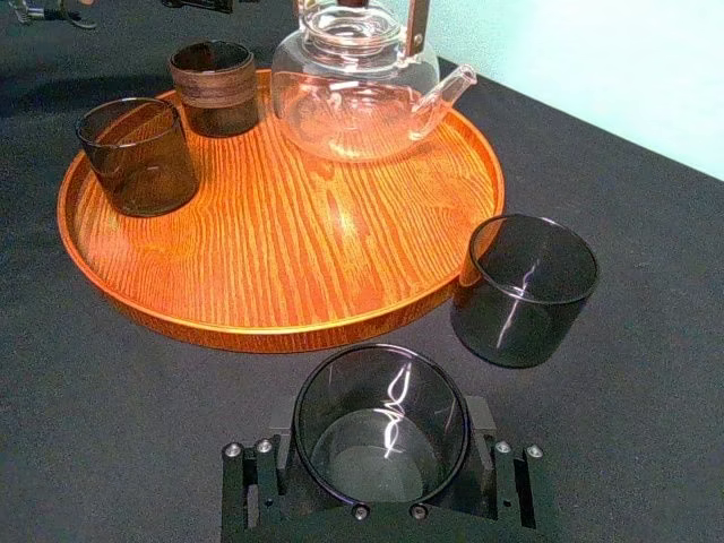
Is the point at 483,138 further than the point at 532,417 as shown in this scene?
Yes

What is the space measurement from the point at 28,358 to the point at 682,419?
1.149ft

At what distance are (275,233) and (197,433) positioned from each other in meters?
0.145

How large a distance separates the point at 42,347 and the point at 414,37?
305 millimetres

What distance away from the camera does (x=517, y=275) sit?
27.9cm

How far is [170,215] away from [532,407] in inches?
10.64

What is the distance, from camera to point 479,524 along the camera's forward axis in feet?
0.401

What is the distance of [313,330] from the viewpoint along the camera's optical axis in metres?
0.235

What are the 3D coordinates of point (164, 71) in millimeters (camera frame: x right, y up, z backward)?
(-224, 232, -495)

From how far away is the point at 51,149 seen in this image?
0.384 metres

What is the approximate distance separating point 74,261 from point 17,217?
0.102 m

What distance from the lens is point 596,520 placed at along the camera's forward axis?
0.636 ft

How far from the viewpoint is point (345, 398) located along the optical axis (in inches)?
7.67

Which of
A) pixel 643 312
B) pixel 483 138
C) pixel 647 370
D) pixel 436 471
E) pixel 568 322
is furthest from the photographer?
pixel 483 138

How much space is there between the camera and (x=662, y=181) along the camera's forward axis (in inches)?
14.59

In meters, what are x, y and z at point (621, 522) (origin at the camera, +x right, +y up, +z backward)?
(0.113, -0.107, -0.194)

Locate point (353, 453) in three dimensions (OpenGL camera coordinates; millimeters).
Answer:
(-5, -75, -190)

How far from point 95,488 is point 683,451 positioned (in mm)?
278

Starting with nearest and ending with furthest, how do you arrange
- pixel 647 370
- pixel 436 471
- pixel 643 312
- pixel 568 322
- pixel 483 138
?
pixel 436 471 → pixel 568 322 → pixel 647 370 → pixel 643 312 → pixel 483 138

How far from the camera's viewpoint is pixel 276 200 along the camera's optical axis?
0.337 m

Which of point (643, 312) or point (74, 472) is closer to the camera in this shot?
point (74, 472)

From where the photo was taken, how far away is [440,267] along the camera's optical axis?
0.293 meters

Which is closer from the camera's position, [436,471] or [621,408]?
[436,471]
